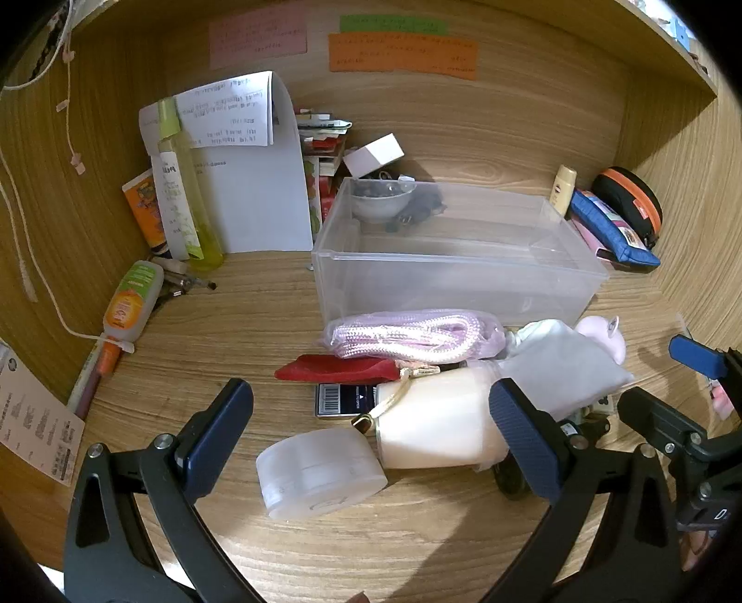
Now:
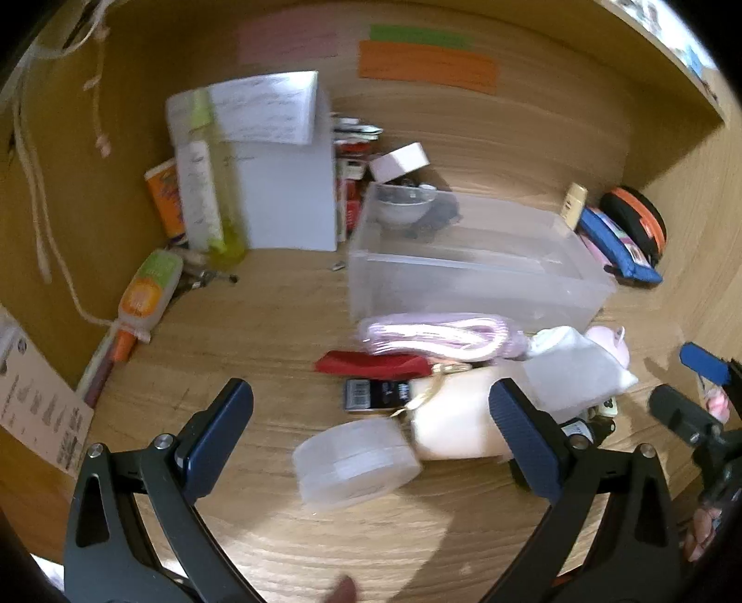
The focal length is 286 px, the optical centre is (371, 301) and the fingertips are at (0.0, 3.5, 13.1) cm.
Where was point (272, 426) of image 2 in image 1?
[246, 434]
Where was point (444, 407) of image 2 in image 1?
[411, 414]
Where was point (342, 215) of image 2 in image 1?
[317, 213]
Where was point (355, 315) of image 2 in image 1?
[328, 316]
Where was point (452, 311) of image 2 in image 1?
[431, 307]
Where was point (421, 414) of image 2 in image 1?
[384, 422]
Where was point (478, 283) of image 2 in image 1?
[462, 276]
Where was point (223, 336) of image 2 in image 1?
[201, 344]
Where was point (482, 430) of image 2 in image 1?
[453, 439]
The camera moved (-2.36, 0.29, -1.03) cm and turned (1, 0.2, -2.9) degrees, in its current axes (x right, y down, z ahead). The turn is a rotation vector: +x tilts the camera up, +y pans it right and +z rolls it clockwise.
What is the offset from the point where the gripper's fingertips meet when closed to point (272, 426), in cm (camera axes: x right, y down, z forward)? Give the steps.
In image 1: (246, 434)
Lens distortion: too large to triangulate
Estimated depth ≈ 18.4 cm
Right of the camera ≈ -7.2 cm
Down from the camera ≈ 9.1 cm
Offset = (right, down, depth) - fingertips = (-7.2, 9.1, 18.4) - (0.0, 3.5, 13.1) = (-7.2, 5.6, 5.3) cm
Between the fingers? no
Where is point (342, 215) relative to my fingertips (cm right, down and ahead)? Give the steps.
In image 1: (317, 213)
Lens distortion: small
Without the rotation = (317, 213) rotated by (-1, -0.2, 2.9) degrees = (321, 216)
Parallax in x = 321 - 342 = -21 px
Pixels from centre = 321 - 371 = -50 px
Depth = (focal length · move right - pixels from centre · move ahead) / parallax = (286 · (-2.36) - (-50) · (-1.03)) / (-21) = (-674.96 - 51.5) / (-21) = -726.46 / (-21) = 34.6 cm
Right of the camera ≈ -3.8 cm
Down from the camera ≈ -10.8 cm
Offset = (right, down, depth) - fingertips = (-3.8, -10.8, 34.6) - (0.0, 3.5, 13.1) = (-3.8, -14.3, 21.5) cm
Between the fingers? no
